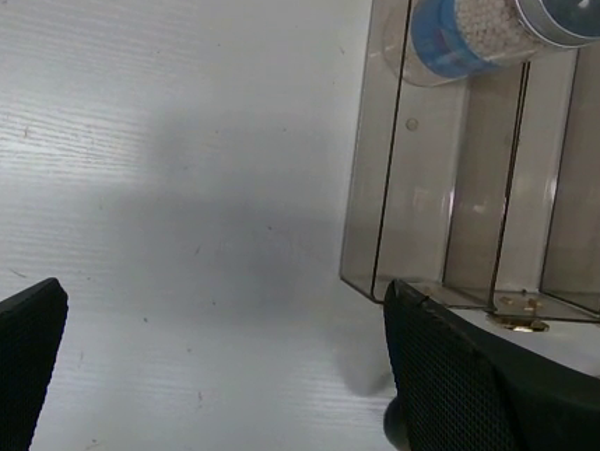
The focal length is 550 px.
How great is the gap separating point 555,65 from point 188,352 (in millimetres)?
327

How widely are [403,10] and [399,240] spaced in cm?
15.4

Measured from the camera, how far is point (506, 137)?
406mm

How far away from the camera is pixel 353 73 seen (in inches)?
14.60

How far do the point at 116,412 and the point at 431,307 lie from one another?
300 millimetres

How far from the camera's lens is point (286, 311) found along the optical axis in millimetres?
379

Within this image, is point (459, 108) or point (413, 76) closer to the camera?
point (413, 76)

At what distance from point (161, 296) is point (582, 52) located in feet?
1.126

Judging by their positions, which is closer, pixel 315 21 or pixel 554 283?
pixel 315 21

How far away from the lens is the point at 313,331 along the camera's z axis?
0.386m

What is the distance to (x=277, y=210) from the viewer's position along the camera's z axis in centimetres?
36.9

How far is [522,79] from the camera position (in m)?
0.399

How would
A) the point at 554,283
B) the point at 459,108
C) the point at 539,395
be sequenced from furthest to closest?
the point at 554,283 > the point at 459,108 > the point at 539,395

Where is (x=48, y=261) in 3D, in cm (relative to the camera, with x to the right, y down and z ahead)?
(-16.0, 2.3, 33.5)

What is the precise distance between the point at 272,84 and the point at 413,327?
0.264 m

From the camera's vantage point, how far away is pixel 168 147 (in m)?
0.345

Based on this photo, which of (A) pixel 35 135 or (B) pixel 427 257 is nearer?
(A) pixel 35 135

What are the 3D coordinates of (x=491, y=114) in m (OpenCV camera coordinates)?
(0.133, -0.078, 0.400)

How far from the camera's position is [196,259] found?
359 mm

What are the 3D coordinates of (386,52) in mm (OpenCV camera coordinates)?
(57, -115, 372)

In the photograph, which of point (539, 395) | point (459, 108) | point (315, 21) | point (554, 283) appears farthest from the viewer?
point (554, 283)

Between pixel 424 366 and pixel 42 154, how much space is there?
28.9 centimetres

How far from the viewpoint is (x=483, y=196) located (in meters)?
0.407
